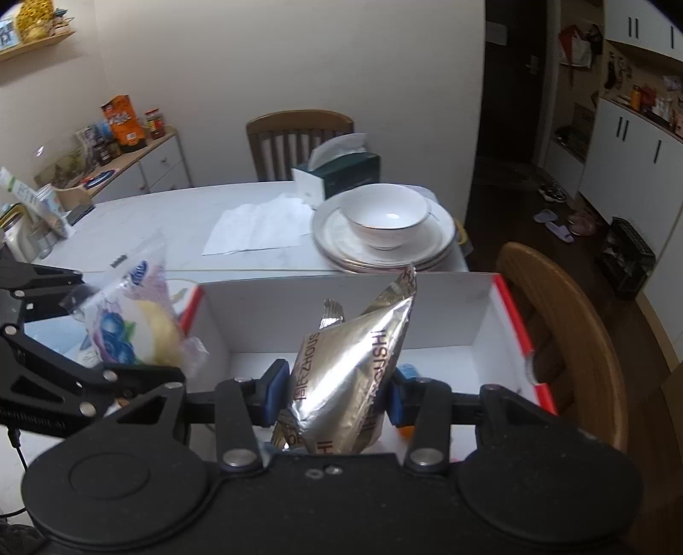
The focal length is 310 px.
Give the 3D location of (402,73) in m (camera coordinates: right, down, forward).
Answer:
(0.260, -0.843, 0.979)

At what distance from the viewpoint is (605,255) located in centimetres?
147.9

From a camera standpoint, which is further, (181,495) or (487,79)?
(487,79)

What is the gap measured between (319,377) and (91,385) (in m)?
0.103

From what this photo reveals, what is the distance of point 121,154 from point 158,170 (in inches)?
8.37

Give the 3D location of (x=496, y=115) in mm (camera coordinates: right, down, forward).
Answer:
(1413, -1581, 2203)

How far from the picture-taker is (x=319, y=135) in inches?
46.00

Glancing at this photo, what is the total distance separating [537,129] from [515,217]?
48.84 inches

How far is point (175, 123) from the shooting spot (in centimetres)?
117.1

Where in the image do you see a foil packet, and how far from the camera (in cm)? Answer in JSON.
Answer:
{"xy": [350, 379], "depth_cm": 11.0}

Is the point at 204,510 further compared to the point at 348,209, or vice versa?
the point at 348,209

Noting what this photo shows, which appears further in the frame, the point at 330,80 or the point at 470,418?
the point at 330,80

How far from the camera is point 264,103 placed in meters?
1.112

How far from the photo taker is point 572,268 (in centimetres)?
150.3

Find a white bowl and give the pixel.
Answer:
[386,220]

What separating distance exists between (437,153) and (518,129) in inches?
73.45

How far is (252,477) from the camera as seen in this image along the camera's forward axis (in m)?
0.053

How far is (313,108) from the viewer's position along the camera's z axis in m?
1.119

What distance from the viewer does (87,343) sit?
0.381m
